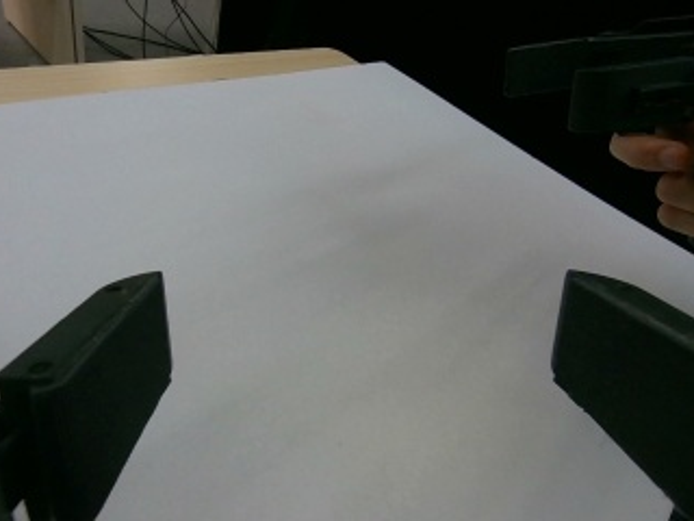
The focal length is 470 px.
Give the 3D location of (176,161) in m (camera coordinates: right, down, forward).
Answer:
(-0.136, -0.079, 0.369)

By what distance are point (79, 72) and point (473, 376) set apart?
18.32 inches

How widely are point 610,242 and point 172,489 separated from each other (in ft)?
1.532

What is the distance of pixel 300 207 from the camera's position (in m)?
0.375

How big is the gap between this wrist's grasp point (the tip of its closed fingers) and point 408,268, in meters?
0.251

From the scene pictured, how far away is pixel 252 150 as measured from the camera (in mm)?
413

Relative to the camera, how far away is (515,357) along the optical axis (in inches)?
12.87

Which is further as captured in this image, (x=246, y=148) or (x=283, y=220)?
(x=246, y=148)

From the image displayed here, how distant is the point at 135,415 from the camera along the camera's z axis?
0.072 meters

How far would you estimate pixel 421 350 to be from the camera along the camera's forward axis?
30.5 cm

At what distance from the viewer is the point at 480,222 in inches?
17.40

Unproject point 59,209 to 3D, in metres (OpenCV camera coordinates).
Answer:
(-0.187, -0.033, 0.296)

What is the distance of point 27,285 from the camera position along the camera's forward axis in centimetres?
24.9

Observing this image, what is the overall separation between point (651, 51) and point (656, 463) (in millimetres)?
230

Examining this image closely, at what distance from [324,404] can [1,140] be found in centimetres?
29.6

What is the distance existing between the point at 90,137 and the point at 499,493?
37.1cm

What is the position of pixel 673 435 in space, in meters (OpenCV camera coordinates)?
(0.050, 0.027, 0.074)

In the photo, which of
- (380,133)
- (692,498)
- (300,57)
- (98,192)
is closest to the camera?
(692,498)

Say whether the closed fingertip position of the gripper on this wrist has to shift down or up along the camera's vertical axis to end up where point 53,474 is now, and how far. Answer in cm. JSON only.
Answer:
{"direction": "down", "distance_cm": 1.9}

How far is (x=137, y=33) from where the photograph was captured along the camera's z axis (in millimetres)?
1553

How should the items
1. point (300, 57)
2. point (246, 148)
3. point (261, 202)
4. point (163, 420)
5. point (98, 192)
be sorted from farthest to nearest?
point (300, 57) → point (246, 148) → point (261, 202) → point (98, 192) → point (163, 420)

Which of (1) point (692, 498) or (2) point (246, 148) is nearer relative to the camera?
(1) point (692, 498)

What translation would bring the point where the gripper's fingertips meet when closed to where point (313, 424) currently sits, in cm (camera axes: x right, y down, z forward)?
(-2.2, 7.8, 13.1)

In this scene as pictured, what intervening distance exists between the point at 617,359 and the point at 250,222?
0.290 metres

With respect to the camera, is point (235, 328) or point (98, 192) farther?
point (98, 192)

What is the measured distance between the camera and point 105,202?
31.3 cm

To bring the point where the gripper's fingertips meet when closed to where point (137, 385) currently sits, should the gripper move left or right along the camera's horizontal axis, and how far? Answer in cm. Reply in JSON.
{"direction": "left", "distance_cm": 3.7}
